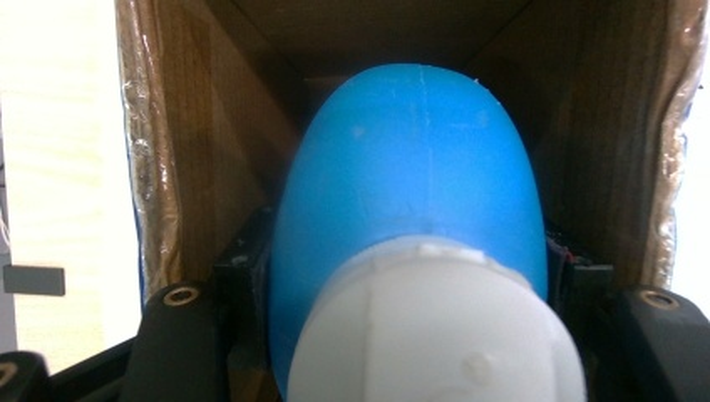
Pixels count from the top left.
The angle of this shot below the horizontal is 82°.
